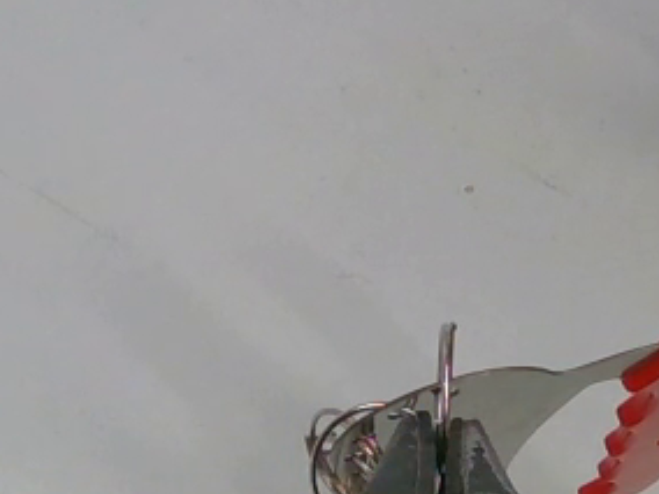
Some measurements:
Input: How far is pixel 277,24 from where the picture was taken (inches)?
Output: 19.2
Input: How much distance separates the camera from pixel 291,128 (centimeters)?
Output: 45.0
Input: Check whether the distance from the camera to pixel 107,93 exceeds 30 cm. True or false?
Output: true
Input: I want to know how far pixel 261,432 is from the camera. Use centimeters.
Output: 36.7
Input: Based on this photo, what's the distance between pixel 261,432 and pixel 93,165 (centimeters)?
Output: 16.5
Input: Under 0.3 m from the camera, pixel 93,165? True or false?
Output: false
